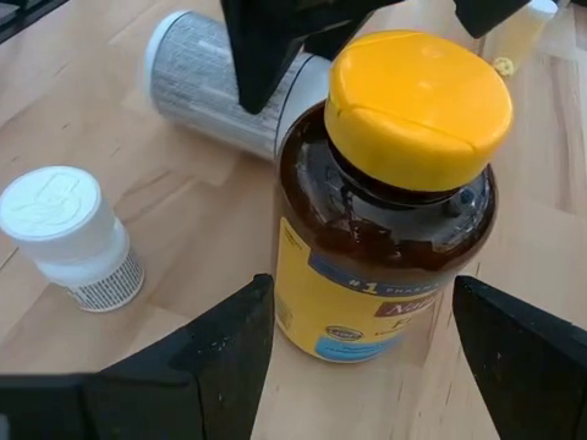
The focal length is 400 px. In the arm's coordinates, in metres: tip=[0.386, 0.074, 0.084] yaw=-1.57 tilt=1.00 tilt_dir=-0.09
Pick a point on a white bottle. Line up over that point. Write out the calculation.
White bottle: at (190, 80)
Where the gripper would land: (361, 308)
Error right in the picture ≈ -0.083 m
Error up in the picture ≈ 0.137 m
Picture right, in the arm's axes = (cos(yaw), sin(yaw)) = (cos(-1.57), sin(-1.57)) = (0.001, -1.000)
Picture up, in the arm's axes = (-sin(yaw), cos(yaw)) = (1.000, 0.001)
Move = error right × picture right + error up × picture up = -0.083 × (0.001, -1.000) + 0.137 × (1.000, 0.001) = (0.137, 0.083) m
Target = tip + move = (0.386, 0.074) + (0.137, 0.083) = (0.523, 0.157) m
Distance to move = √(0.137² + 0.083²) = 0.160 m
Lined up before moving (within 0.02 m)? 0.160 ≥ 0.02, so no
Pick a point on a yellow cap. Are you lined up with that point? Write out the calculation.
Yellow cap: at (417, 108)
Where the gripper would land: (361, 308)
Error right in the picture ≈ 0.003 m
Error up in the picture ≈ 0.027 m
Picture right, in the arm's axes = (cos(yaw), sin(yaw)) = (cos(-1.57), sin(-1.57)) = (0.001, -1.000)
Picture up, in the arm's axes = (-sin(yaw), cos(yaw)) = (1.000, 0.001)
Move = error right × picture right + error up × picture up = 0.003 × (0.001, -1.000) + 0.027 × (1.000, 0.001) = (0.027, -0.003) m
Target = tip + move = (0.386, 0.074) + (0.027, -0.003) = (0.413, 0.071) m
Distance to move = √(0.027² + (-0.003)²) = 0.027 m
Lined up (within 0.02 m)? 0.027 ≥ 0.02, so no
